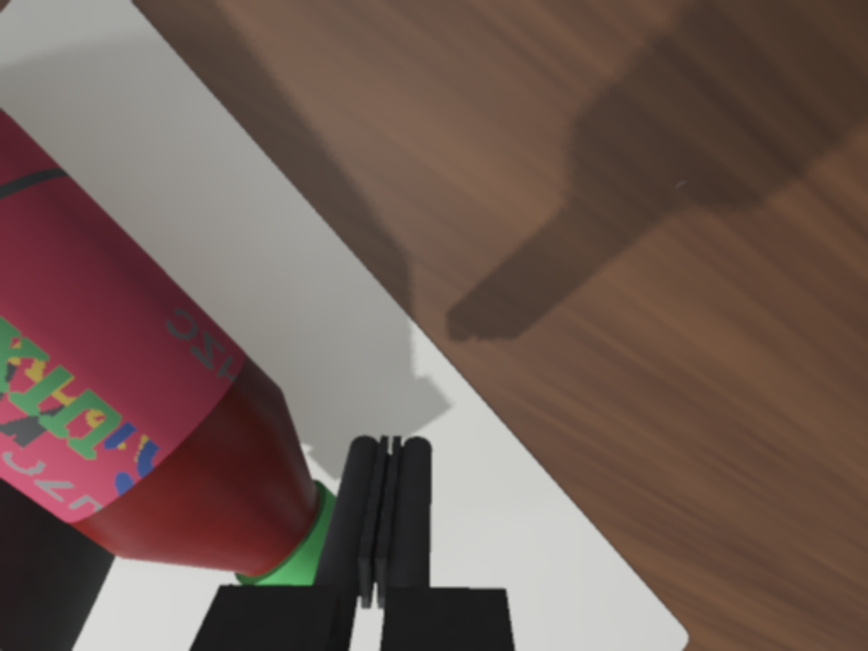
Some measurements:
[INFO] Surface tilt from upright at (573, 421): 90°
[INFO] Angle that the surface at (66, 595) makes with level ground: 86°
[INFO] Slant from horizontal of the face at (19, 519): 86°
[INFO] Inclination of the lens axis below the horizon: 63°
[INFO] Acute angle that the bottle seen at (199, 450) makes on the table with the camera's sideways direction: 56°
